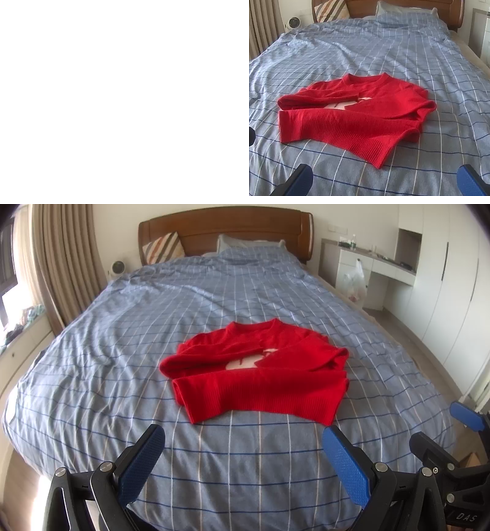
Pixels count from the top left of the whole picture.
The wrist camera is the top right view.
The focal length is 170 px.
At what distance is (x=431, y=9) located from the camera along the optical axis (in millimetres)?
1621

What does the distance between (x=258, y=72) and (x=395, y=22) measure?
1219mm

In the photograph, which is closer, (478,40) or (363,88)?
(363,88)

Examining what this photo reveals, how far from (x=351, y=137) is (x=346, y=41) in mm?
867

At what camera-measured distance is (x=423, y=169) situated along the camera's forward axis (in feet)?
0.948

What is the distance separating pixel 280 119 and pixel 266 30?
7.801 ft

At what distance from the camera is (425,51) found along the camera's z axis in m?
0.858

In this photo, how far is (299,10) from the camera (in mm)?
2114

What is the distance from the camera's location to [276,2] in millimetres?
2056

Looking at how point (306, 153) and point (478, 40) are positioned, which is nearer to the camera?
point (306, 153)

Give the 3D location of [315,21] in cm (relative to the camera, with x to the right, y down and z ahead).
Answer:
(-71.6, -100.6, 198.2)

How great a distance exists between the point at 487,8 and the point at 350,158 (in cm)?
227.8

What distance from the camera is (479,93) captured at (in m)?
0.467

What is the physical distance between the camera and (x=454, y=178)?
0.264 m

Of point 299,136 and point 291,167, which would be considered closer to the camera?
point 291,167

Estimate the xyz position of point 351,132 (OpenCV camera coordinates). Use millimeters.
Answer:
(-39, 74, 363)

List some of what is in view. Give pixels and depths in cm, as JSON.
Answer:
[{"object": "grey pillow", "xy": [390, 8], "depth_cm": 161.8}, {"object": "striped cushion", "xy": [331, 8], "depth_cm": 179.8}]

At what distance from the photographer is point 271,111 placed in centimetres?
48.2
